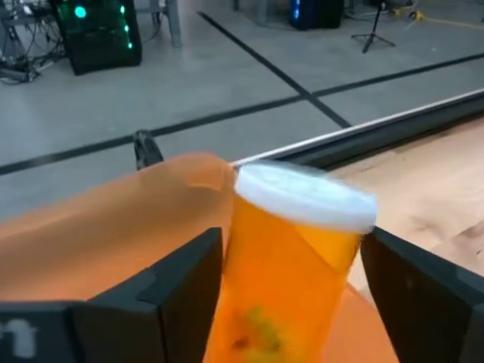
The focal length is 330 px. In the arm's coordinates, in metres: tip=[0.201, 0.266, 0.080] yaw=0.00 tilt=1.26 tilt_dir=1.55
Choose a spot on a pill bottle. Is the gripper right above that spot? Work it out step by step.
Pill bottle: at (278, 272)
Where the gripper would land: (295, 241)
Gap right in the picture ≈ -0.006 m
Gap up in the picture ≈ -0.012 m
Picture right, in the arm's axes = (cos(yaw), sin(yaw)) = (cos(0.00), sin(0.00)) = (1.000, 0.000)
Picture up, in the arm's axes = (-sin(yaw), cos(yaw)) = (0.000, 1.000)
Move = gap right · picture right + gap up · picture up = -0.006 · (1.000, 0.000) + (-0.012) · (0.000, 1.000) = (-0.006, -0.012) m
New position = tip + move = (0.201, 0.266) + (-0.006, -0.012) = (0.195, 0.254) m
Distance to move = √((-0.006)² + (-0.012)²) = 0.013 m
Lined up (within 0.02 m)? 0.013 < 0.02, so yes
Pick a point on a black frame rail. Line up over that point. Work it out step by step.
Black frame rail: at (425, 115)
Where the gripper would land: (295, 241)
Gap right in the picture ≈ 0.151 m
Gap up in the picture ≈ 0.223 m
Picture right, in the arm's axes = (cos(yaw), sin(yaw)) = (cos(0.00), sin(0.00)) = (1.000, 0.000)
Picture up, in the arm's axes = (-sin(yaw), cos(yaw)) = (0.000, 1.000)
Move = gap right · picture right + gap up · picture up = 0.151 · (1.000, 0.000) + 0.223 · (0.000, 1.000) = (0.151, 0.223) m
New position = tip + move = (0.201, 0.266) + (0.151, 0.223) = (0.352, 0.489) m
Distance to move = √(0.151² + 0.223²) = 0.269 m
Already lined up (within 0.02 m)? 0.269 ≥ 0.02, so no
